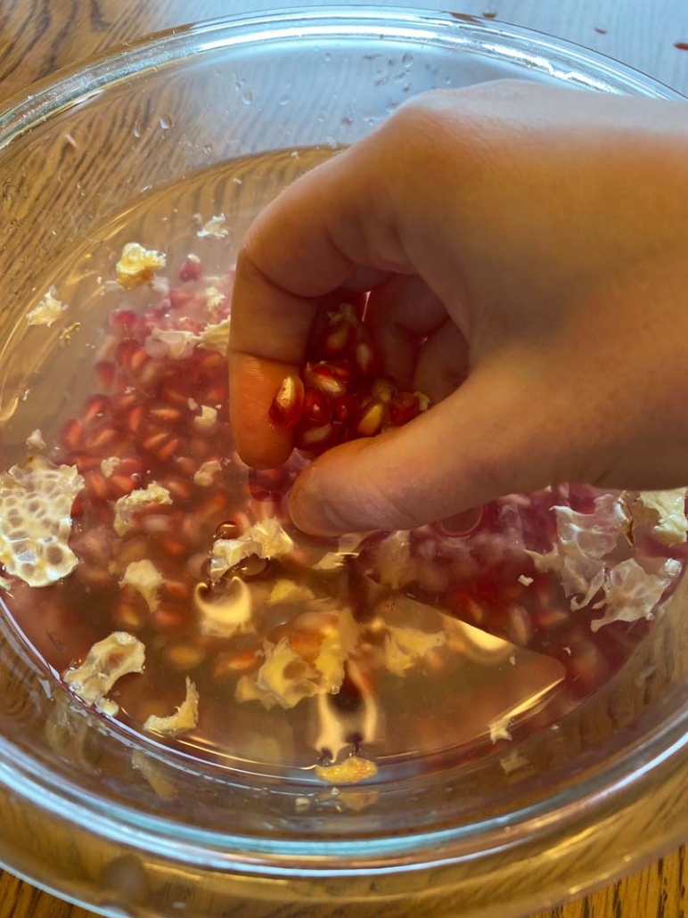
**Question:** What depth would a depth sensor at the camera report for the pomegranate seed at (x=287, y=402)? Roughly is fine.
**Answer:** Close to 21 cm.

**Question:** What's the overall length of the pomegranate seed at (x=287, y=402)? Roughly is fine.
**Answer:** Roughly 1 cm at its longest.

